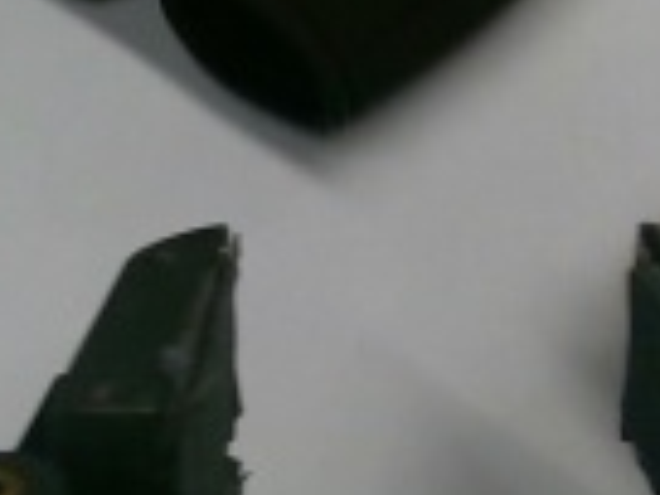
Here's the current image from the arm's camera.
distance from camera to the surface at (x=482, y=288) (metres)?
0.150 m
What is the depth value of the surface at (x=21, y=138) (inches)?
6.7 in
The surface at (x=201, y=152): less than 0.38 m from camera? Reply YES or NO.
YES
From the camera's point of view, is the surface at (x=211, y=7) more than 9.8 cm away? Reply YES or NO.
YES
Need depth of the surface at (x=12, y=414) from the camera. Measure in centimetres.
14.5 cm
